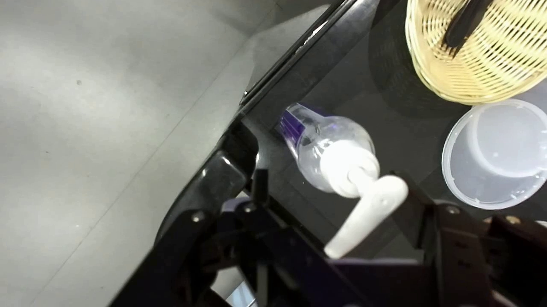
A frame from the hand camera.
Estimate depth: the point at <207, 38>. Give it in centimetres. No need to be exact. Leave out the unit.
104
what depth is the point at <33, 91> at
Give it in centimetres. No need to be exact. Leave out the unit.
105
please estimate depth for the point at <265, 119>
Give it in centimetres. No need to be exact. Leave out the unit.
32
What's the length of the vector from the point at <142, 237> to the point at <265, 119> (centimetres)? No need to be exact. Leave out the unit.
107
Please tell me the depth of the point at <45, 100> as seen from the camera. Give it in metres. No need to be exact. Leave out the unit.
1.06
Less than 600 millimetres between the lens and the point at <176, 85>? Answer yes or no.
no
